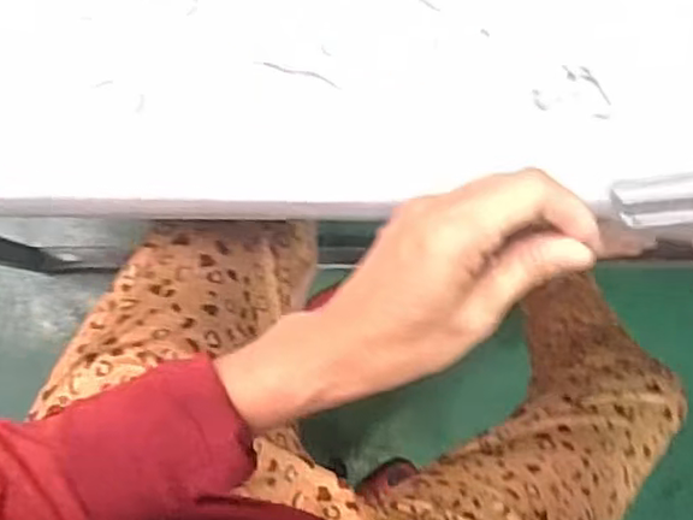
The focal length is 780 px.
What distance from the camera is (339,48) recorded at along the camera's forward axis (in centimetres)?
44.7

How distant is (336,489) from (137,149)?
0.830ft

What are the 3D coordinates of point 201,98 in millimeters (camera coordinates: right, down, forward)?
(-82, -91, 443)

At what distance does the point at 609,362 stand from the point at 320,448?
0.643m

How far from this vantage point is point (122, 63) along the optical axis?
436 millimetres

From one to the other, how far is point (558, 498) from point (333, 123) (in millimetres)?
344

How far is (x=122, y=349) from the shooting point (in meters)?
0.527

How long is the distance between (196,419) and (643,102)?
30.9cm

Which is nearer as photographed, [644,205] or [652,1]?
[644,205]

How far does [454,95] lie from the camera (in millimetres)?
453

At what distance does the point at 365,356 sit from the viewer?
320 millimetres

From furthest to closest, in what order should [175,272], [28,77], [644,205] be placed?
[175,272] > [28,77] > [644,205]

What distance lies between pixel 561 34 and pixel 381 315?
0.791ft

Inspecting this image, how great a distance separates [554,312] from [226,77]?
1.703ft

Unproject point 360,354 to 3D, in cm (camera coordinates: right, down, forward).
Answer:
(0.6, 3.9, 31.9)

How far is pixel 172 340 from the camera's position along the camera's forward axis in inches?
21.02

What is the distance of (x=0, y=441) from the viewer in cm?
32.3

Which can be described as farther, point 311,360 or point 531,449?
point 531,449

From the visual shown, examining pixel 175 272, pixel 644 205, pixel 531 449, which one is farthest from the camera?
pixel 531 449

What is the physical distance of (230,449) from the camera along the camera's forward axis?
0.318 metres

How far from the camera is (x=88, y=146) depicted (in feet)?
1.442

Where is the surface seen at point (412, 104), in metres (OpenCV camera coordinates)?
(0.038, -0.088, 0.449)

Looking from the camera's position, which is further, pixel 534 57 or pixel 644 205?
pixel 534 57
